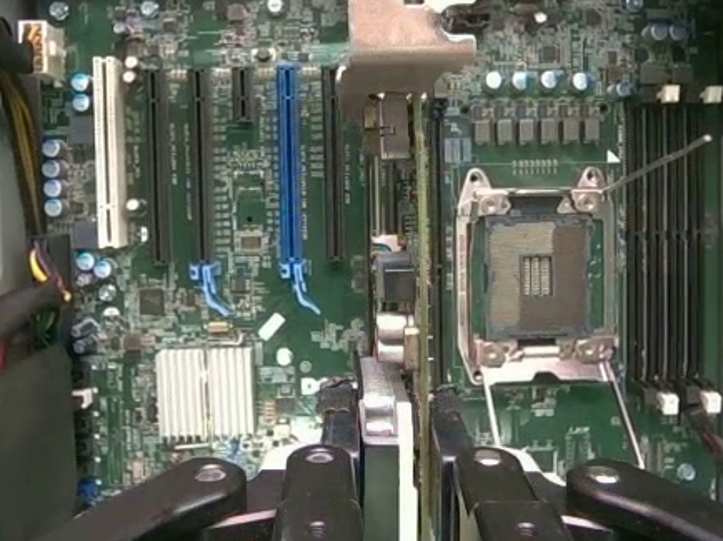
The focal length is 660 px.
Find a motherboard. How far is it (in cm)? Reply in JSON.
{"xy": [247, 243], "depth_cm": 30.7}
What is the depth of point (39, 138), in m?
0.301
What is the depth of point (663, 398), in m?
0.299
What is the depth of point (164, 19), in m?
0.305
